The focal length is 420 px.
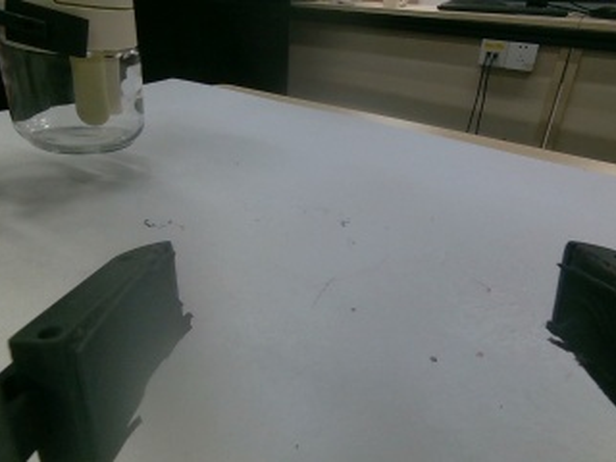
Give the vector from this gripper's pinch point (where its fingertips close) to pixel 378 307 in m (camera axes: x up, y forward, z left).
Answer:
(-0.032, 0.100, -0.022)

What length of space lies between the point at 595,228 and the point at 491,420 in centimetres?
19.3

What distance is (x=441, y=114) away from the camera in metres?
1.482

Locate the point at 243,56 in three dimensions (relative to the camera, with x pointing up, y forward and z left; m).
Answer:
(0.505, 1.218, 0.185)

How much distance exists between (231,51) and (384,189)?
3.301 ft

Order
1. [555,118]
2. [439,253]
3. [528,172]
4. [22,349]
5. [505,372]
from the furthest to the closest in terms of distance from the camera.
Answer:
1. [555,118]
2. [528,172]
3. [439,253]
4. [505,372]
5. [22,349]

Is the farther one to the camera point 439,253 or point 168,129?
point 168,129

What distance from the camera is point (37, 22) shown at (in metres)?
0.239

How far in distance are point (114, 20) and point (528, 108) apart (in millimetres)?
1382

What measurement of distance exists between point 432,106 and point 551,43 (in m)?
0.411

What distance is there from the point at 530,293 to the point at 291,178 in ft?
0.657

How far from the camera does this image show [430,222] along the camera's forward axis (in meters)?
0.286

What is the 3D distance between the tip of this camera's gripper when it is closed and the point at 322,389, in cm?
8.3

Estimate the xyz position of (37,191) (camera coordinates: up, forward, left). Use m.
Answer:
(0.030, 0.325, 0.204)

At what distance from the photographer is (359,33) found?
59.93 inches

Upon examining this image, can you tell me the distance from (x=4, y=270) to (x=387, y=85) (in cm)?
149.6

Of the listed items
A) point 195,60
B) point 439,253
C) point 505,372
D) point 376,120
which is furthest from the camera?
point 195,60

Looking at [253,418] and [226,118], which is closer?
[253,418]

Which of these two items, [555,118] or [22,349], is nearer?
[22,349]

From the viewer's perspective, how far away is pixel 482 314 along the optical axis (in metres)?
0.206

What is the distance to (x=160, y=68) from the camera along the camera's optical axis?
3.335 feet

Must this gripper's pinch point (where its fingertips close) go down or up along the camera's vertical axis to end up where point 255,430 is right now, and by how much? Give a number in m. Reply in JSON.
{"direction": "down", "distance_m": 0.067}

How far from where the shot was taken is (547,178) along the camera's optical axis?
353 millimetres

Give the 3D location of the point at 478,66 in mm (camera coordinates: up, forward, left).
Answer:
(545, 1350, -564)

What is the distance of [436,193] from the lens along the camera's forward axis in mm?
326

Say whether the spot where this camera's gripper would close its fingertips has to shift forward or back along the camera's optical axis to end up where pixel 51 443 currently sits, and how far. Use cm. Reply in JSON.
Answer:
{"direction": "back", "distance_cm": 4.9}

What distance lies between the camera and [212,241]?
0.871 ft
